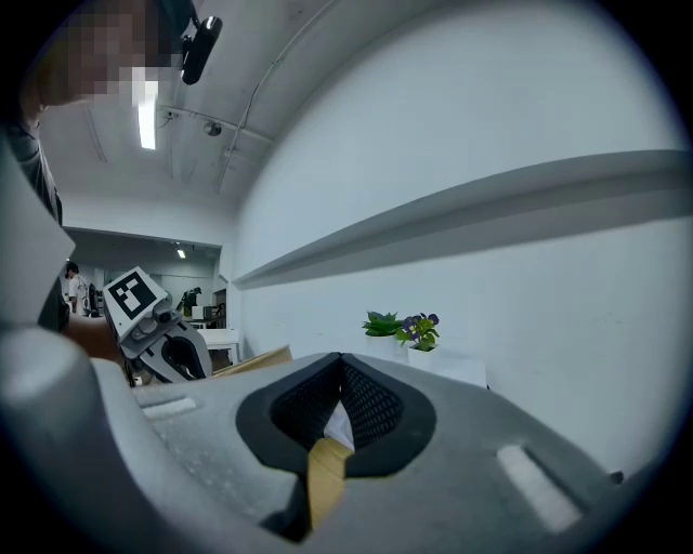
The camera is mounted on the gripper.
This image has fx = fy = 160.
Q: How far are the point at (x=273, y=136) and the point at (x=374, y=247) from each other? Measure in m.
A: Roughly 2.064m
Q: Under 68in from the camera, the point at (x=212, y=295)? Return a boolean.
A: False
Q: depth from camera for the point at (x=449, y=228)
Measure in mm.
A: Roughly 507mm
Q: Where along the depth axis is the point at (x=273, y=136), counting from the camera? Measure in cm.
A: Roughly 157.4cm
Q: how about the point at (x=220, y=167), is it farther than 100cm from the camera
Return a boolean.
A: True
